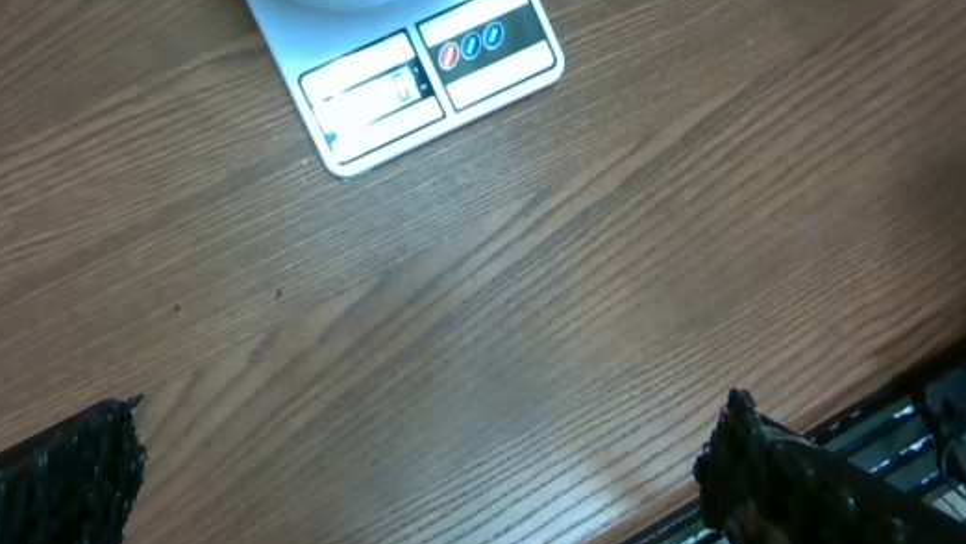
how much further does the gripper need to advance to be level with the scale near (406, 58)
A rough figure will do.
0.28 m.
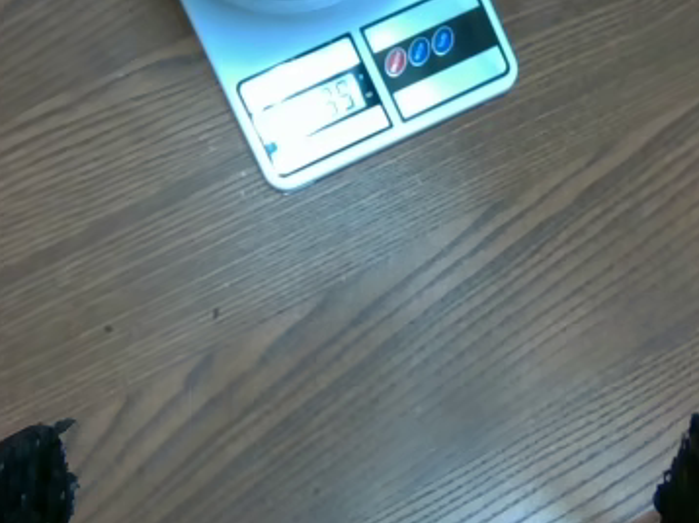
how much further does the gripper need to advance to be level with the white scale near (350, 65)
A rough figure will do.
0.28 m.
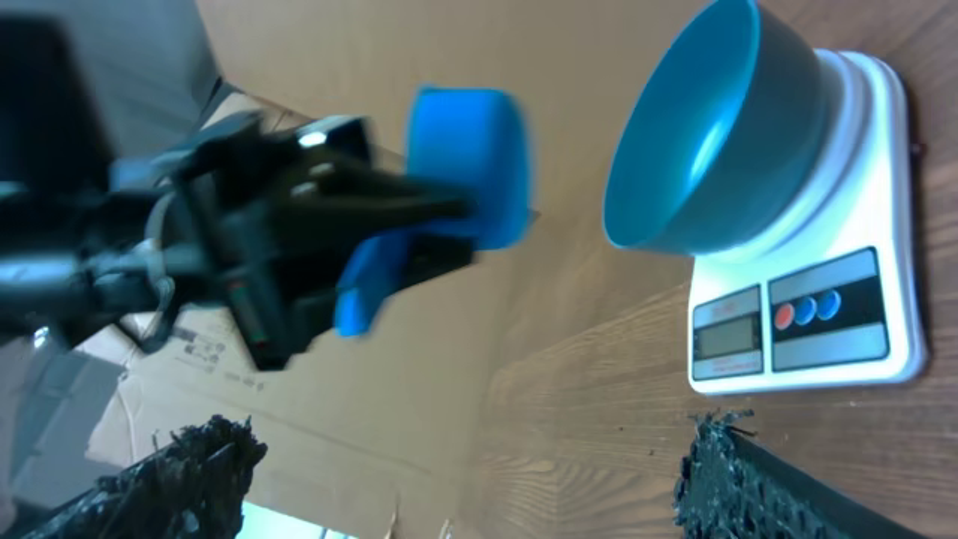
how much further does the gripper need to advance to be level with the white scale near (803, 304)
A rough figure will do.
0.15 m.
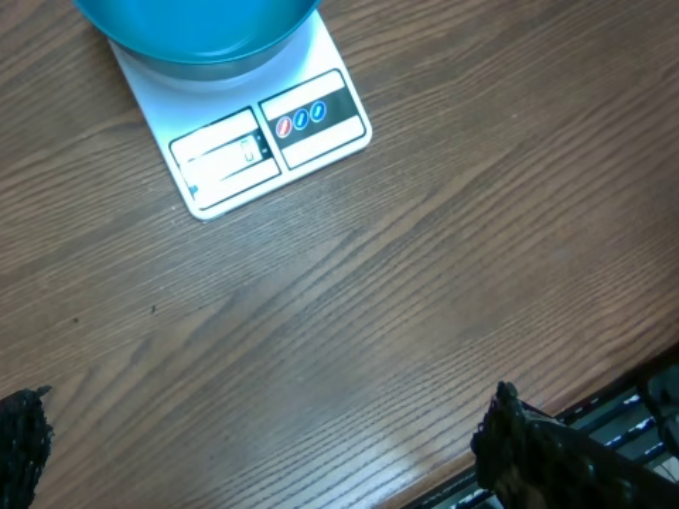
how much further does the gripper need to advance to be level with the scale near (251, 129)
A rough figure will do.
0.28 m.
